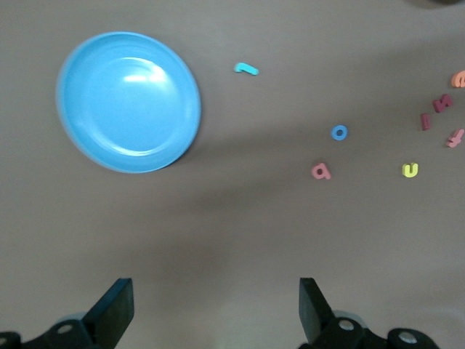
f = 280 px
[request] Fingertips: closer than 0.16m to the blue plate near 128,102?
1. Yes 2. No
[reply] 2
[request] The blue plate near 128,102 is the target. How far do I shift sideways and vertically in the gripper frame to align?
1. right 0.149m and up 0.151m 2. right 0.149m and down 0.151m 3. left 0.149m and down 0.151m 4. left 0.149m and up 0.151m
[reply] 4
